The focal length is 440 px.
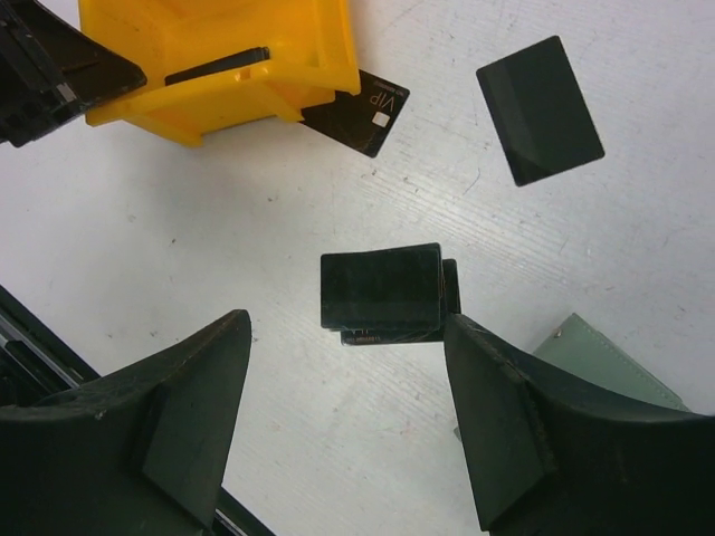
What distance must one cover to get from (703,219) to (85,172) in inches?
19.08

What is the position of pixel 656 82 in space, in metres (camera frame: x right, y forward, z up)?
(0.176, 0.254, 0.108)

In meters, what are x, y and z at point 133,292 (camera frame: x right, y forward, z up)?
(-0.194, 0.383, -0.022)

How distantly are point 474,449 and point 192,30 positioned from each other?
0.384m

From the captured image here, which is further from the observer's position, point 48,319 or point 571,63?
point 48,319

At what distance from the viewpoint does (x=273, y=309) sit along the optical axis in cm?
33.3

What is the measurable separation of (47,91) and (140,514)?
0.248 meters

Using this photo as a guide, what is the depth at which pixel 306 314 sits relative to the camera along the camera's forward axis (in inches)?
12.73

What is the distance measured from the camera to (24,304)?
0.431 m

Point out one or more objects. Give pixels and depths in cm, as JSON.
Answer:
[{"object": "sage-green card holder", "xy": [609, 362], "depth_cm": 25.0}, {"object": "VIP card", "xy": [363, 112], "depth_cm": 31.7}, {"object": "single card", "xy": [539, 108], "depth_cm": 27.5}, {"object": "orange plastic bin", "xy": [225, 46], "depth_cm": 35.4}]

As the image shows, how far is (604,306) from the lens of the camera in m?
0.256

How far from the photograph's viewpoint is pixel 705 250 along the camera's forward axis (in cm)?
24.0

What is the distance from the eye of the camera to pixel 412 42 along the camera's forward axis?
0.307 meters

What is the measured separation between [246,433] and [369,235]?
0.178 m

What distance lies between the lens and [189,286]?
1.187ft

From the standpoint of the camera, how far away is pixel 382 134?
1.020ft

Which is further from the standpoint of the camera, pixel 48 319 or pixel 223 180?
pixel 48 319

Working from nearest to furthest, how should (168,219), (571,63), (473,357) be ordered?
(473,357) < (571,63) < (168,219)
